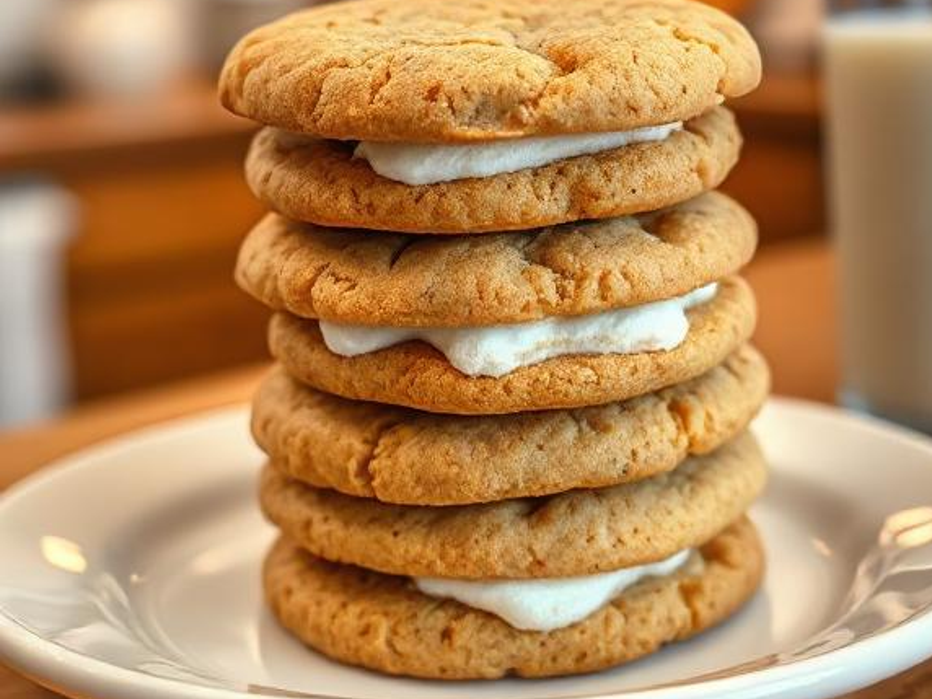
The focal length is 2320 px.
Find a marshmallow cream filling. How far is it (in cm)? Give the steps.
Pixel: (531, 334)
Edge pixels: (329, 347), (714, 295)
Size in pixels = √((714 - 329)² + (347 - 295)²) = 388 px
Real size ≈ 5.8 cm
Distance from the camera = focal length · real size / size in pixels = 2320 · 5.8 / 388 = 34.7 cm
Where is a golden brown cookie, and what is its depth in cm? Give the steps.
Pixel: (489, 64)
Edge pixels: (220, 79), (758, 54)
Size in pixels = √((758 - 220)² + (79 - 54)²) = 539 px
Real size ≈ 8.0 cm
Distance from the camera = focal length · real size / size in pixels = 2320 · 8.0 / 539 = 34.4 cm
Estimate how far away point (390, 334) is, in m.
0.354
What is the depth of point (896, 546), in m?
0.382
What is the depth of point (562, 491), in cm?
35.2
